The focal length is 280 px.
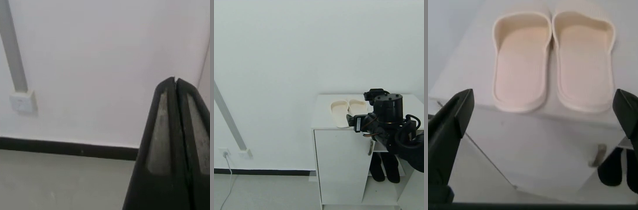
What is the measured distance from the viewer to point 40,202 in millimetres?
881

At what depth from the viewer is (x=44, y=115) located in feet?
2.930

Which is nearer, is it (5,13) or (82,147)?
(5,13)

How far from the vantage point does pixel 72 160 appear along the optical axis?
3.220 feet

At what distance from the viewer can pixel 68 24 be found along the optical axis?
69.4 centimetres

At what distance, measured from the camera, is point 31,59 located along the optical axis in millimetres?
769

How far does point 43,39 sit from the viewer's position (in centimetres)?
72.7

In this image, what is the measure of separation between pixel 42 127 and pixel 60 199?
227mm

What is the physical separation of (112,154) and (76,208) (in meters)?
0.204

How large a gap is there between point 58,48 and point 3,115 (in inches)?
12.20

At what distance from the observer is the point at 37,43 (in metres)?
0.738

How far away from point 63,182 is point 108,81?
1.203 feet

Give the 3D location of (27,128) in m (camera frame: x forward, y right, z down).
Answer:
(0.938, -0.240, 0.072)

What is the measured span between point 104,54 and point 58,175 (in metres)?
0.439

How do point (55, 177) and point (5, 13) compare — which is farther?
point (55, 177)

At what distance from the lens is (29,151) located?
996 millimetres

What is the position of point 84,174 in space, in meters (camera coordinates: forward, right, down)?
(0.945, -0.064, 0.225)

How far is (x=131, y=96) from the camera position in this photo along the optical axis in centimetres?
80.4

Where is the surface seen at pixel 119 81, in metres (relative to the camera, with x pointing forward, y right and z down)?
(0.777, 0.041, -0.063)

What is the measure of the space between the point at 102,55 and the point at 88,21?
9.4cm
